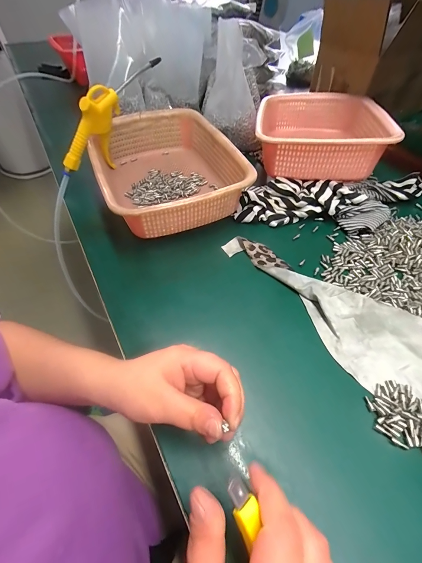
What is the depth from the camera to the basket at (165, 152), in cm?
45.2
